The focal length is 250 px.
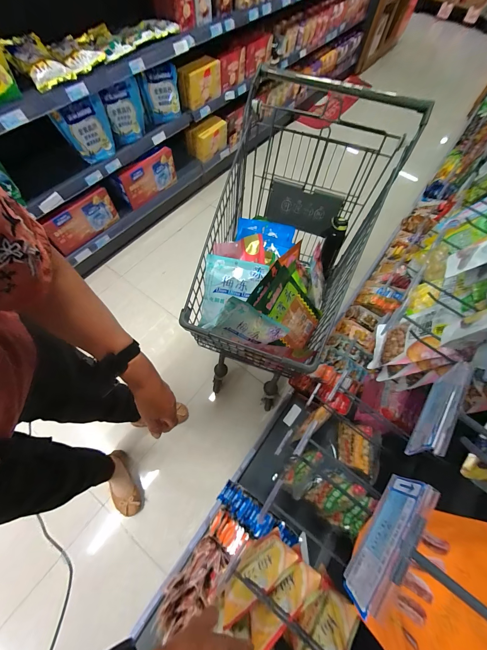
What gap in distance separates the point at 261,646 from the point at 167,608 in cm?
43.0

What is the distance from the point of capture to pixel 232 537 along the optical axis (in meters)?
0.756

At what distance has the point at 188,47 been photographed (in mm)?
1267

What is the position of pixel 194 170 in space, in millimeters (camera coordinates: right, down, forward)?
(-340, -1083, 1759)

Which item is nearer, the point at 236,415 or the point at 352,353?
the point at 352,353

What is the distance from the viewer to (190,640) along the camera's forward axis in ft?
1.114

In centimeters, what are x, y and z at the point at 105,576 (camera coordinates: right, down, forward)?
(-54.7, 99.6, 99.5)

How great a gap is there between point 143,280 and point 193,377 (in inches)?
27.00

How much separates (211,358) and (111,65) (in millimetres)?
1454

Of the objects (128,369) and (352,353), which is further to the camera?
(352,353)

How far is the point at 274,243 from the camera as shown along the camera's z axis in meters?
0.833

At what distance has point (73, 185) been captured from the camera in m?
1.192

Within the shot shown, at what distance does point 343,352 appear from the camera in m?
1.076

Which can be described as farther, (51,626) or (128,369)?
(51,626)

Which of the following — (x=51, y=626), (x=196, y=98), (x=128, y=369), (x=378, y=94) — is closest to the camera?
(x=128, y=369)

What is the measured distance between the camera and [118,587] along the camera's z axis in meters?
0.961

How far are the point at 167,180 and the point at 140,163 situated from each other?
0.554 feet

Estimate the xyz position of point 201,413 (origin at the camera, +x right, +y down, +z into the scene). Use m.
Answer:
(-0.209, 0.445, 1.264)

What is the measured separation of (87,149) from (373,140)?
4.149 ft

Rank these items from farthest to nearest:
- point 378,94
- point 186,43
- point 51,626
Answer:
point 186,43, point 51,626, point 378,94

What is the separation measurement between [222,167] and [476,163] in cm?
147.4

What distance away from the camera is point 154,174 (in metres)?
1.507

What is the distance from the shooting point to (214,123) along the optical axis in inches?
63.49
